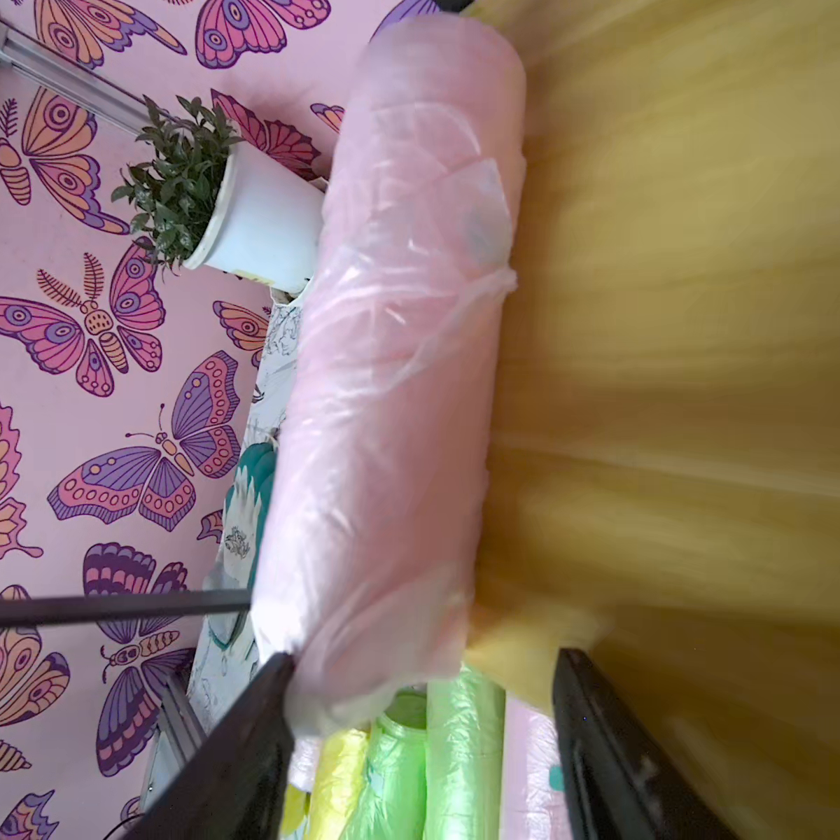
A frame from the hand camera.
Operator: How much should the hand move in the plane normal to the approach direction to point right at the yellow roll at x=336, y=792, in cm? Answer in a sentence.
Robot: The sideways and vertical offset from the gripper's axis to the yellow roll at x=336, y=792 is 6.4 centimeters left and 28.9 centimeters down.
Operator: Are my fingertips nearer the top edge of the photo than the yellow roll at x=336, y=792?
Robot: Yes.
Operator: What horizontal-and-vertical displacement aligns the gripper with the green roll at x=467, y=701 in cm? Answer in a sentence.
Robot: The gripper is lined up with the green roll at x=467, y=701 once it moves 2.4 centimeters right and 17.8 centimeters down.
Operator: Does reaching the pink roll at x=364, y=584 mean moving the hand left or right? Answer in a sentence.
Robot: With respect to the fingers, the pink roll at x=364, y=584 is located on the left.
